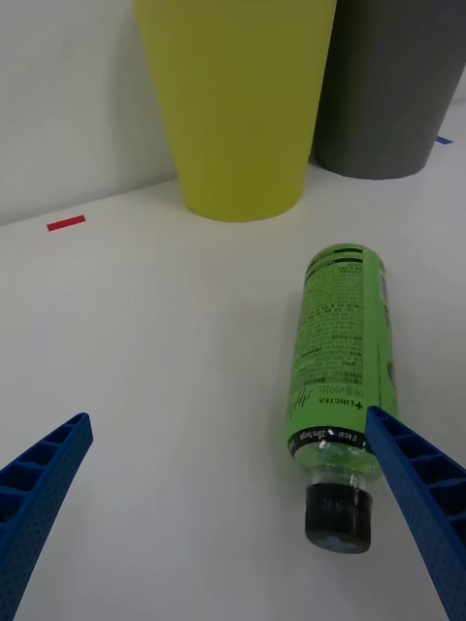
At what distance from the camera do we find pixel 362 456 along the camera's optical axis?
0.19 meters

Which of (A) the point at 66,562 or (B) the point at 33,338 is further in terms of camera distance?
(B) the point at 33,338

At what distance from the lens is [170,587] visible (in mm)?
194

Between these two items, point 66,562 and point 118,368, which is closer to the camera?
point 66,562

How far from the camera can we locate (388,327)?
0.25 meters

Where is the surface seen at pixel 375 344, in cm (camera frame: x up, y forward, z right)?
(-1.9, 22.5, 8.5)

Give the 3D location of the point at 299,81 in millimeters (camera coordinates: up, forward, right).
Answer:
(217, 354, 64)

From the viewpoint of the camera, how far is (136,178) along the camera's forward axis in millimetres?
533

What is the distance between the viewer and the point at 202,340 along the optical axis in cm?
31.6

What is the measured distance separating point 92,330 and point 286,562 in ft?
0.77

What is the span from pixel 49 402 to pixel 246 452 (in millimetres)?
150

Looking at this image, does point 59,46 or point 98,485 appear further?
point 59,46

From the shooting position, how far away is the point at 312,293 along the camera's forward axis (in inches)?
10.79

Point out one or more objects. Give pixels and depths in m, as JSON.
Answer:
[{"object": "gray bin", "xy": [387, 87], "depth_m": 0.430}, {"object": "black cap", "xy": [339, 511], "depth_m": 0.175}, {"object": "light green bin", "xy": [239, 97], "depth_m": 0.347}, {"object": "PET bottle", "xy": [343, 358], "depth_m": 0.216}]

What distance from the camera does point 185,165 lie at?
16.76 inches

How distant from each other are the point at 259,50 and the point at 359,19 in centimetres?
16.2

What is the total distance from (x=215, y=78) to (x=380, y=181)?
274mm

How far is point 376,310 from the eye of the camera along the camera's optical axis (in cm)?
24.6
